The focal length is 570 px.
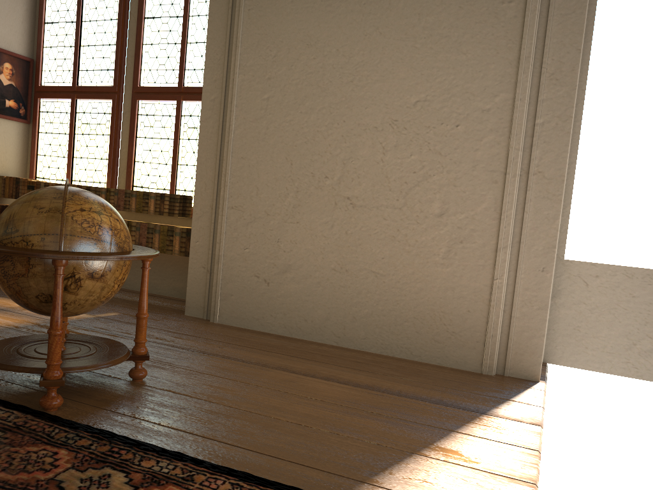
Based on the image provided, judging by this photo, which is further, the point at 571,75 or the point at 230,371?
the point at 571,75

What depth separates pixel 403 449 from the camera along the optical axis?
11.3ft

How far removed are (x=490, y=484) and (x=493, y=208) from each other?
2.91 metres

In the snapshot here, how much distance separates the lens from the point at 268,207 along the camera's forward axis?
6233mm

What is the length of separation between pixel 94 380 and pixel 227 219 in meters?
2.72

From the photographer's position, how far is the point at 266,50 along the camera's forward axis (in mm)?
6186

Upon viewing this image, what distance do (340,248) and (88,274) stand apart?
2.84 m

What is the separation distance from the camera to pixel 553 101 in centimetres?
519

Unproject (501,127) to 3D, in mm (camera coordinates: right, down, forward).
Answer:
(1635, -1198, 5280)

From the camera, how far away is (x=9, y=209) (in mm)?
3659

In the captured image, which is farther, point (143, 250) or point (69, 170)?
point (69, 170)

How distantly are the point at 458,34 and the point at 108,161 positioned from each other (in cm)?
534

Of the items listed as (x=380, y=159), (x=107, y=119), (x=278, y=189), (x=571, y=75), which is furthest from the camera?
(x=107, y=119)

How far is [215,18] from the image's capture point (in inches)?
257

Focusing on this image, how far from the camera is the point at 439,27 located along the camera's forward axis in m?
5.47

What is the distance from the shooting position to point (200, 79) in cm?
767

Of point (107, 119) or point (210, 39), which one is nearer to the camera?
point (210, 39)

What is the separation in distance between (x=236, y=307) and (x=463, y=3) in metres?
3.92

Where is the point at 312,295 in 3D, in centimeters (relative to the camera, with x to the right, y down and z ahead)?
(-15, 42, 607)

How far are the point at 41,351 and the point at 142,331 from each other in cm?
67

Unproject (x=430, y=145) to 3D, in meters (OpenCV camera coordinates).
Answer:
(1.02, -1.08, 5.53)

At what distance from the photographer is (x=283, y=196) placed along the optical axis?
6163 mm

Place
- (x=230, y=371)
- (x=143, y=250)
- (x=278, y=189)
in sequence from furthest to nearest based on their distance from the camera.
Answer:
(x=278, y=189)
(x=230, y=371)
(x=143, y=250)
